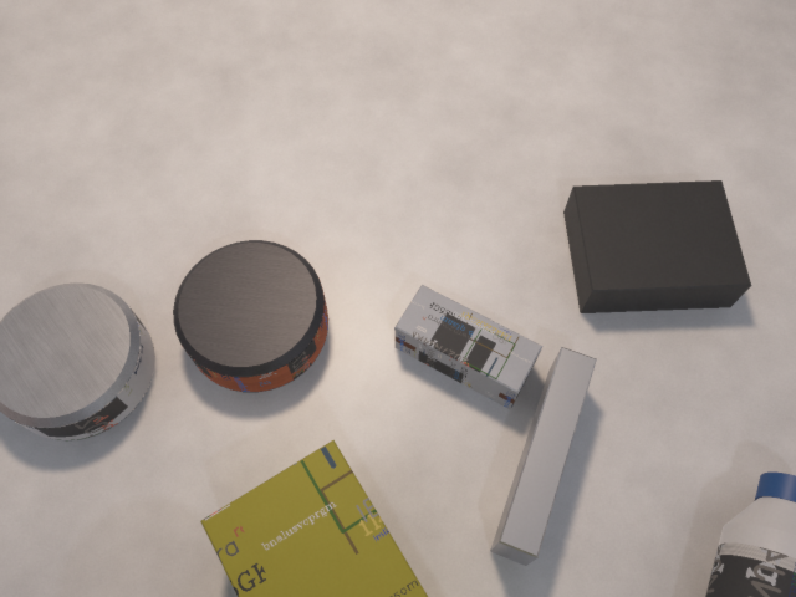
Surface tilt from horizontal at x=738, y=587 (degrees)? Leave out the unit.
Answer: 51
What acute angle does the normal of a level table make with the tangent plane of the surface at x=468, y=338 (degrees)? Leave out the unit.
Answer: 90
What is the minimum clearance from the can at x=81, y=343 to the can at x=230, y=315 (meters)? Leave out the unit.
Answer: 0.02
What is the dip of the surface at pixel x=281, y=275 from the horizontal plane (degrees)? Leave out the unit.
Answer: 0
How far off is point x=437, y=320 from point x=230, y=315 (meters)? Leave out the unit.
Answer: 0.11
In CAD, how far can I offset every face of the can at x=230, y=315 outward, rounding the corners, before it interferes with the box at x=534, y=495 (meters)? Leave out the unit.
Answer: 0.13
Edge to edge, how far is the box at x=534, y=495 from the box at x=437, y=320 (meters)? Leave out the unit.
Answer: 0.01
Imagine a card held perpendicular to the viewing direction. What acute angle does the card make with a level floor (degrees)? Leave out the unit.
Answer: 26
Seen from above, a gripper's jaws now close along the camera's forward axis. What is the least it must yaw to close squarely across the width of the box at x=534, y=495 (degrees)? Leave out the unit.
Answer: 68
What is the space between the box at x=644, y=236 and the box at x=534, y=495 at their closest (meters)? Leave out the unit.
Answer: 0.04
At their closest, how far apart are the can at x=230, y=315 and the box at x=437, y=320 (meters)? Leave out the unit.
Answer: 0.04
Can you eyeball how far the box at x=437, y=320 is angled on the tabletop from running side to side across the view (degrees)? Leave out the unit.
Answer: 30
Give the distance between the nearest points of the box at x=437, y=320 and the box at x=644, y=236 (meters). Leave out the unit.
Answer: 0.05
